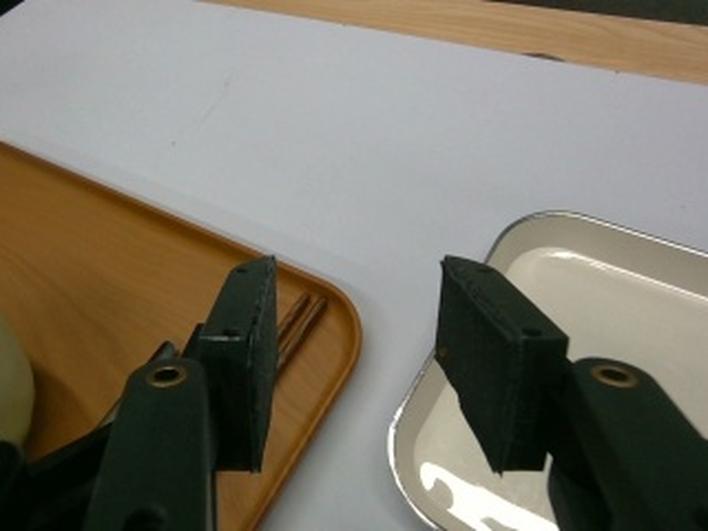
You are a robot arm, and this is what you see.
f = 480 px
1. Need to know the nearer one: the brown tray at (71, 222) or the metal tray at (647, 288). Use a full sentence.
Comparing the brown tray at (71, 222) and the metal tray at (647, 288), the smaller distance from the camera belongs to the metal tray.
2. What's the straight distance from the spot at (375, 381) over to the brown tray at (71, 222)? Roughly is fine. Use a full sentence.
A string stretched from the spot at (375, 381) to the brown tray at (71, 222) would measure 9 inches.
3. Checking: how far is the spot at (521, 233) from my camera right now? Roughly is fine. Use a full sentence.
Seen from the camera, the spot at (521, 233) lies at a depth of 9 inches.
